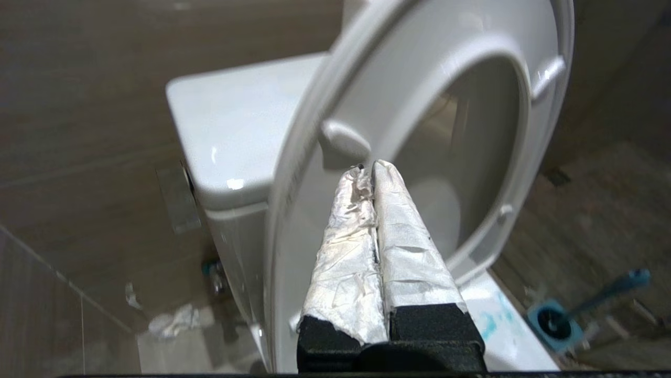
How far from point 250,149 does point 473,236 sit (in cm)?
34.4

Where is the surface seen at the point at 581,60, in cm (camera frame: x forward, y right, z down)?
(62.5, 45.7, -24.8)

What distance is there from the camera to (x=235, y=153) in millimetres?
302

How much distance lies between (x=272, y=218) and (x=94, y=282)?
609 millimetres

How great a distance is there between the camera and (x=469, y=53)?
9.95 inches

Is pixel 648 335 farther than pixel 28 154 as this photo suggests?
Yes

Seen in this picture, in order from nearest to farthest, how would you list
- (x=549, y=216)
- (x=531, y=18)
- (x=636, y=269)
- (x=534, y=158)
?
(x=531, y=18) → (x=534, y=158) → (x=636, y=269) → (x=549, y=216)

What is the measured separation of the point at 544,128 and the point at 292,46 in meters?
0.368

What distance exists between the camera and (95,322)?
0.703 m

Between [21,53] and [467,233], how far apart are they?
59.2 centimetres

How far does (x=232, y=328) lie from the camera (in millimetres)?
919

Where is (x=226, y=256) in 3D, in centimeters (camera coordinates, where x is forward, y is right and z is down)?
(37.1, -12.1, 6.9)

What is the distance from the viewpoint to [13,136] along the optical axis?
16.88 inches

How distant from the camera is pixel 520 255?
2.880 ft

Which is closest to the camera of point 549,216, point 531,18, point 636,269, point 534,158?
point 531,18

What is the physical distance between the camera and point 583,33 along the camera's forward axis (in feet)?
1.994

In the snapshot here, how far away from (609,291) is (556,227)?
0.564 ft

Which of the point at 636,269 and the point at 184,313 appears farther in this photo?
the point at 184,313

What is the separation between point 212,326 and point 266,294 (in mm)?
677

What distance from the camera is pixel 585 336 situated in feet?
2.557

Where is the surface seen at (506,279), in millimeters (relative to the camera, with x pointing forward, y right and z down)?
(951, 479, 243)

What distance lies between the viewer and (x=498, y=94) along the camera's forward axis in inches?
12.68

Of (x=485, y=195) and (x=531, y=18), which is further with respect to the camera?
(x=485, y=195)
